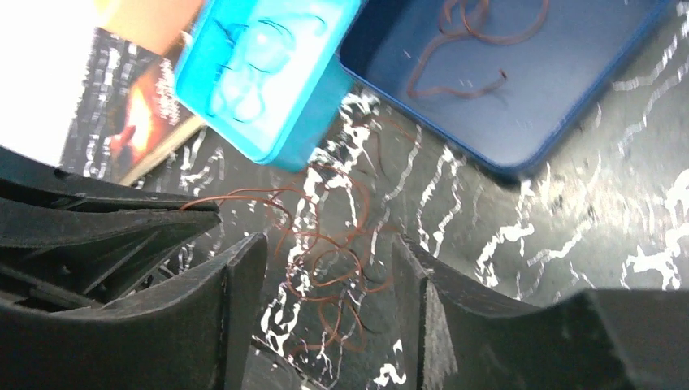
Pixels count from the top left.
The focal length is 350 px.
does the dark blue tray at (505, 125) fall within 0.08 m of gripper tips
Nope.
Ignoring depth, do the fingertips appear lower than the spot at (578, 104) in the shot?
Yep.
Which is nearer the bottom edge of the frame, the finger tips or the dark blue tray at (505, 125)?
The finger tips.
